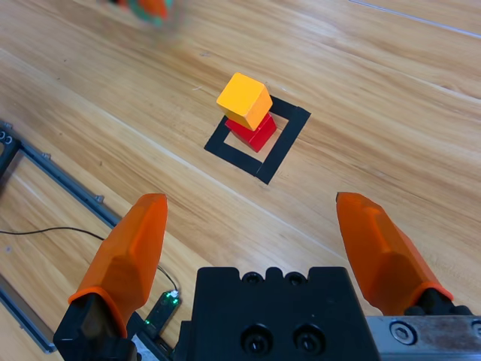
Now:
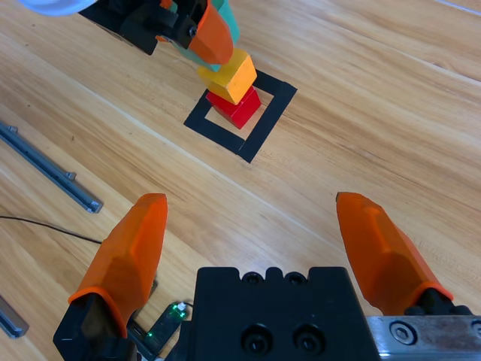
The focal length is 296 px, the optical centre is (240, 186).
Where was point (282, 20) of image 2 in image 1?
[295, 49]
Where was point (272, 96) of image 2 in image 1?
[287, 120]
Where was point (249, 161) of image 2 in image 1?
[266, 182]
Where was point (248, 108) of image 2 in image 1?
[265, 133]
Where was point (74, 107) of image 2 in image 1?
[101, 135]
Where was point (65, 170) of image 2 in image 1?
[94, 193]
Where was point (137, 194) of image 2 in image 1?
hidden
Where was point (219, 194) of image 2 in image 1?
[239, 214]
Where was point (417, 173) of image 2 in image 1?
[430, 191]
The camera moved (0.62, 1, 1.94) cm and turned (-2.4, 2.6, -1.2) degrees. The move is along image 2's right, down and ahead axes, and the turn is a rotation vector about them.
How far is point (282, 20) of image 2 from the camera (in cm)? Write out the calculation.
In image 1: (295, 49)
Lens distortion: small
Without the rotation = (295, 49) rotated by (2.4, -2.6, 1.2) degrees = (285, 36)
Parallax in y = 36 − 20 = 16 px
Pixels from centre = 36 − 186 = -150 px
Depth = (focal length × move down − pixels from centre × move ahead) / parallax = (296 × 1 − (-150) × 1.94) / 16 = (296 − (-291)) / 16 = 587 / 16 = 36.7 cm
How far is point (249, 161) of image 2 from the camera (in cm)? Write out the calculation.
In image 1: (266, 182)
Lens distortion: small
Without the rotation = (266, 182) rotated by (2.4, -2.6, 1.2) degrees = (253, 170)
Parallax in y = 170 − 161 = 9 px, too small to triangulate
Depth by eye ≈ 34.1 cm
